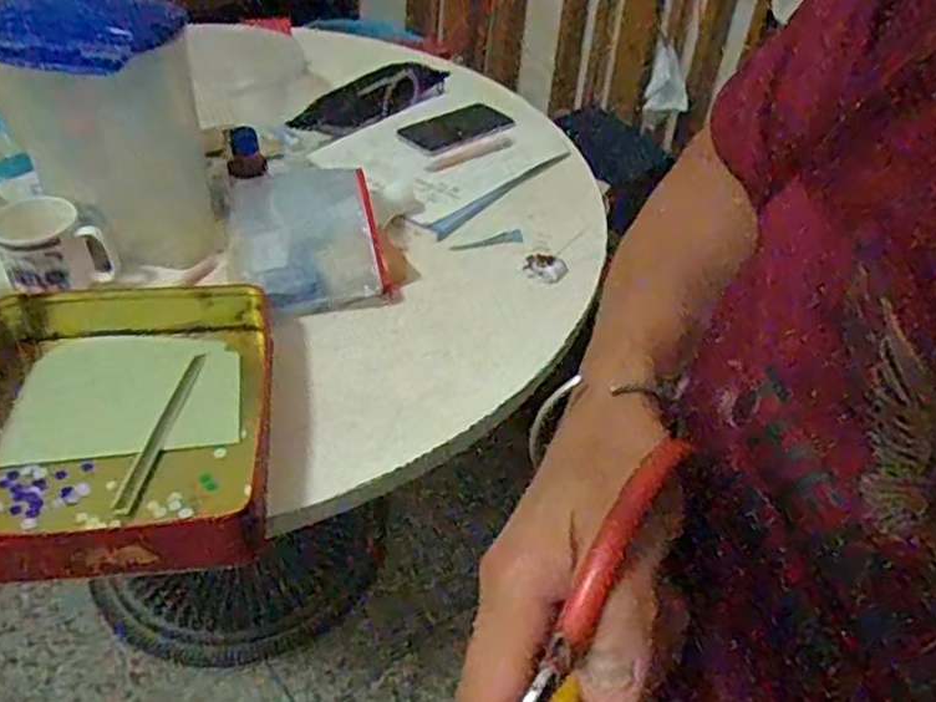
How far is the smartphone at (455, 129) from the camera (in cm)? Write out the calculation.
Edges: (397, 133), (514, 122)
True size across the view ≈ 16.8 cm
Size in pixels = sqrt((514 - 397)^2 + (133 - 122)^2) = 118 px
Focal length ≈ 770 px
Distance = focal length * true size / size in pixels = 770 * 16.8 / 118 = 109.6 cm
